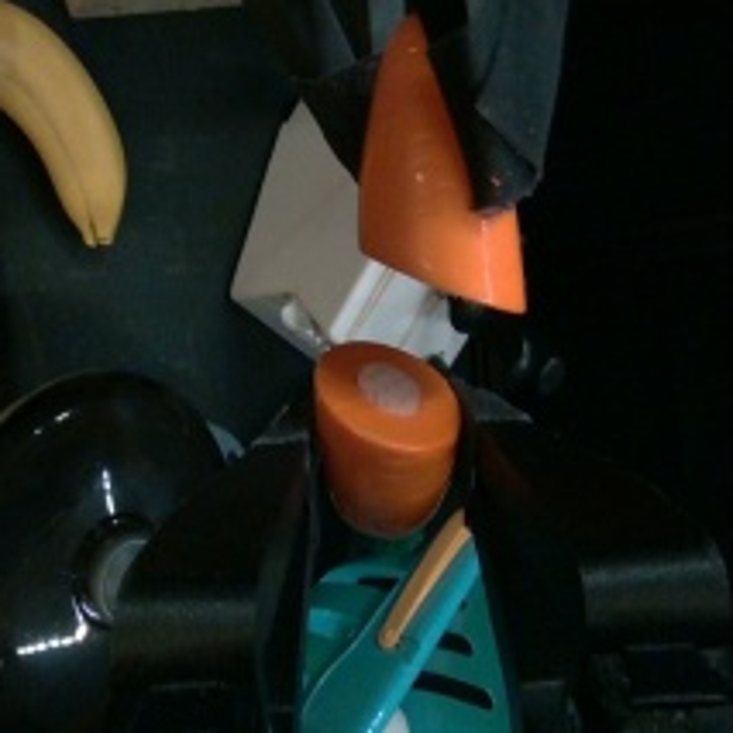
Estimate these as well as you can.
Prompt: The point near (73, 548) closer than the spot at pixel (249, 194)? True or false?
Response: True

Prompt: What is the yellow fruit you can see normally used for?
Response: It is normally peeled and eaten as food.

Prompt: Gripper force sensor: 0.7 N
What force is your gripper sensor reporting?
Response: My gripper force sensor is reporting 0.7 N.

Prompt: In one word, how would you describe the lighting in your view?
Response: Dim

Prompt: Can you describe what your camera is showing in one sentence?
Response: Two orange pieces, one pointed and one rounded with a pale spot, are near my black gripper, with a banana, a pale box, a glossy black round object and a teal slotted item around them on a dark surface.

